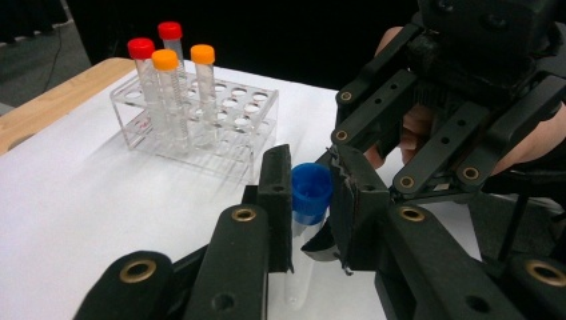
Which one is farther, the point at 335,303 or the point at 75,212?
the point at 75,212

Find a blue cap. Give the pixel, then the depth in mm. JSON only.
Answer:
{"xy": [310, 194], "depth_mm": 97}

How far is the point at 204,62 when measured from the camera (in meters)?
0.266

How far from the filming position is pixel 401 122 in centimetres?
15.9

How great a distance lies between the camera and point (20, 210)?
10.41 inches

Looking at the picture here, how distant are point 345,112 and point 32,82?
2.009m

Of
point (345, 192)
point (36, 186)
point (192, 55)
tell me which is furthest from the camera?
point (36, 186)

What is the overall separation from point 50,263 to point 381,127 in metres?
0.270

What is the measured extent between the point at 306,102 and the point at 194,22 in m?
0.808

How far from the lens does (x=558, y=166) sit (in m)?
0.208

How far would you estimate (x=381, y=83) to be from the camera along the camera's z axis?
0.148 meters

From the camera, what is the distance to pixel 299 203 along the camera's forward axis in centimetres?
9.8

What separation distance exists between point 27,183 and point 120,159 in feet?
0.281

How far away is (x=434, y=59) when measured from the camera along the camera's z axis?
132mm

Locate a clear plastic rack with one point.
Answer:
(202, 127)

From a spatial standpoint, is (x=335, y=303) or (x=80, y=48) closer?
(x=335, y=303)

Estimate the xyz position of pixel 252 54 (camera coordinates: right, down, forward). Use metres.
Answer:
(-0.104, -0.367, 0.994)

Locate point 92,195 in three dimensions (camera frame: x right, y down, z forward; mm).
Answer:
(-187, 34, 283)

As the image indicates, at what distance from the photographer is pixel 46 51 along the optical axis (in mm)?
1808
